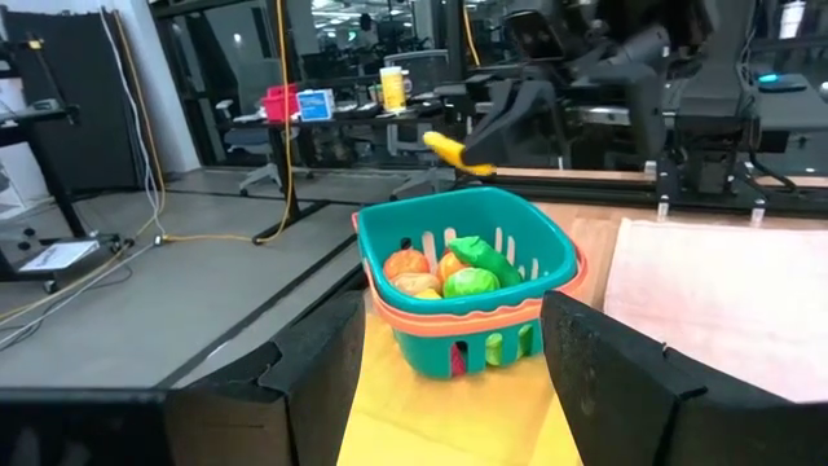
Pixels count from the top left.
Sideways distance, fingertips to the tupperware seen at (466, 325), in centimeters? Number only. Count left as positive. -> -2.1
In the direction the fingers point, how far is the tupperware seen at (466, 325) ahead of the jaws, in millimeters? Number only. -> 145
